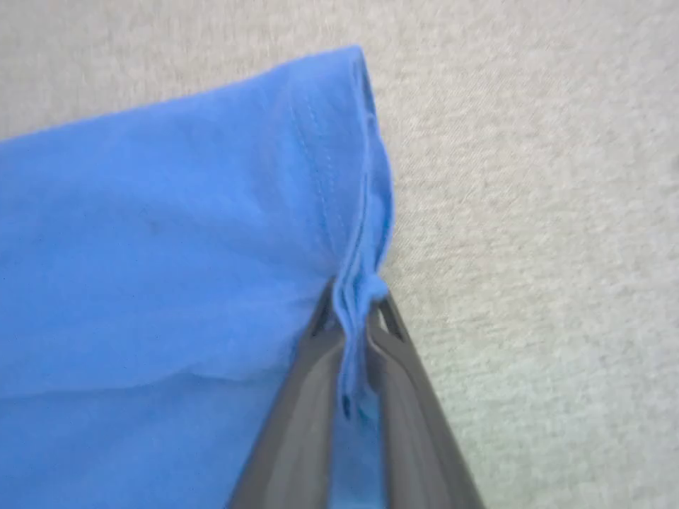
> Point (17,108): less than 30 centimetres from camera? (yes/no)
yes
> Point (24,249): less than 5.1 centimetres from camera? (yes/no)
no
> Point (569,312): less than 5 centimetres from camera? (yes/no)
no
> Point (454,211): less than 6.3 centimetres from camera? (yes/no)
no
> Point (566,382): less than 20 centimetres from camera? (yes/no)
yes
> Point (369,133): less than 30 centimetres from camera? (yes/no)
yes
